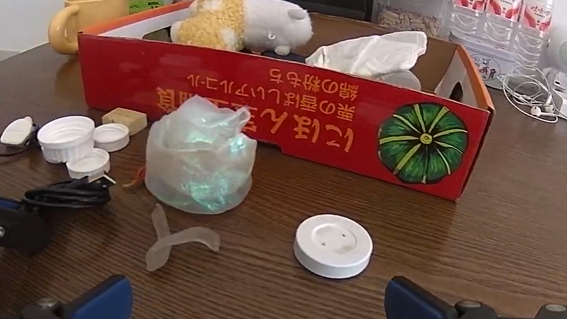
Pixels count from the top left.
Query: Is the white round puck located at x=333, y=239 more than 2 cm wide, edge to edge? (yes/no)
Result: yes
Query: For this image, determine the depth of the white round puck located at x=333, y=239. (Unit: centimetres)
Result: 20.1 cm
